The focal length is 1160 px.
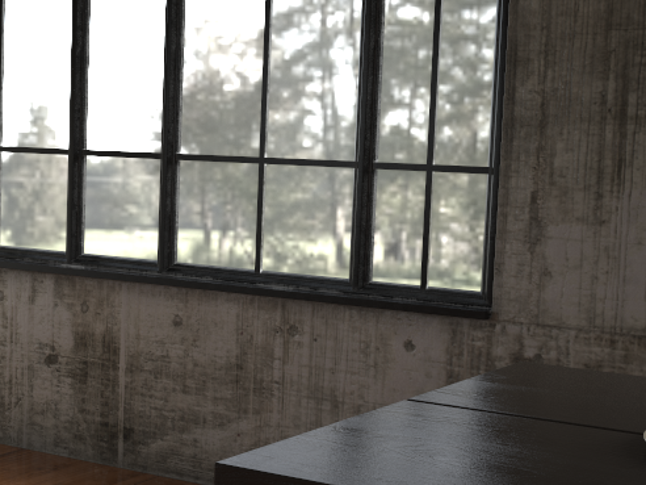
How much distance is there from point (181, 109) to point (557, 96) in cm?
199

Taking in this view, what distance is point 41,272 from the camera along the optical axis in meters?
6.21

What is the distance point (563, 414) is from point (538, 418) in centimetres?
9

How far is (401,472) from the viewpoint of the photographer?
216 centimetres

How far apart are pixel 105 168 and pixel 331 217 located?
54.1 inches

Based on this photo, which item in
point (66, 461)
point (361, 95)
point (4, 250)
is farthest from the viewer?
point (4, 250)

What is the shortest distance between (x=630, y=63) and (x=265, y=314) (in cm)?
204

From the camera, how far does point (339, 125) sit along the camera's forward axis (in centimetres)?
539

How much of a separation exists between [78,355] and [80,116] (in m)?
1.24

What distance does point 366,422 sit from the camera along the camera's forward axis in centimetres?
259

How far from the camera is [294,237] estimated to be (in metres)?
5.53

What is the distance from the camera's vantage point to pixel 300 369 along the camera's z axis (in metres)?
5.42

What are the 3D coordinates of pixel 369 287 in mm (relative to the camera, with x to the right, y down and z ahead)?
(214, 205, 5320)

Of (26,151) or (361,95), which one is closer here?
(361,95)

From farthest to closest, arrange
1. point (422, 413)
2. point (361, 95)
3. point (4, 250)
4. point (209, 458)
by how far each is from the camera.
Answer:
1. point (4, 250)
2. point (209, 458)
3. point (361, 95)
4. point (422, 413)

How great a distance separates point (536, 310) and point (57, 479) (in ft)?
8.29

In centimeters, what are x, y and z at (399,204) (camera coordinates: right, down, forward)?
(35, -17, 524)

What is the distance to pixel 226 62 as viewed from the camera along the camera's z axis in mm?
5700

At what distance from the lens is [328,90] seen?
17.8 feet

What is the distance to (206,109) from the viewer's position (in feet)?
18.9

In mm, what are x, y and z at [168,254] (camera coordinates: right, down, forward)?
(-772, 61, 5890)

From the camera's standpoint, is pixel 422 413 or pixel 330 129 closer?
pixel 422 413

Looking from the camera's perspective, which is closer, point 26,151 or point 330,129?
point 330,129
